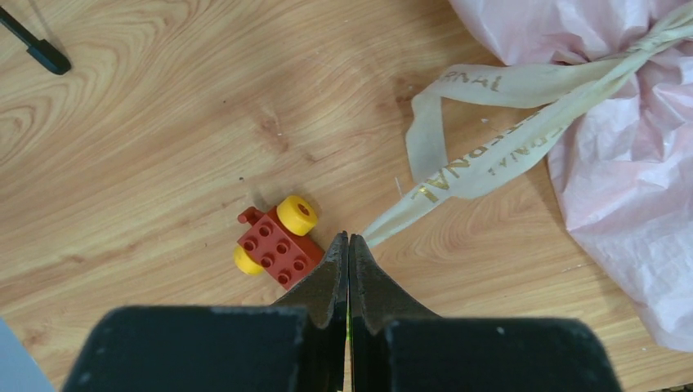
Query: what is distance of pixel (47, 118) to the camera
In centimetres, please. Number only.
Result: 26
Query: depth of pixel (619, 226)
In centimetres, please. Number only.
Result: 19
Query: What's the distance from my viewpoint to pixel (307, 43)? In centimetres, please. Number only.
Result: 22
Query: What is the depth value of pixel (395, 294)? In centimetres, please. Number only.
Result: 8
Query: What's the distance to pixel (354, 37) from the camera position? In centimetres, please. Number only.
Result: 22
Query: quick q: pixel (86, 118) under 50 cm from the cam?
Result: yes
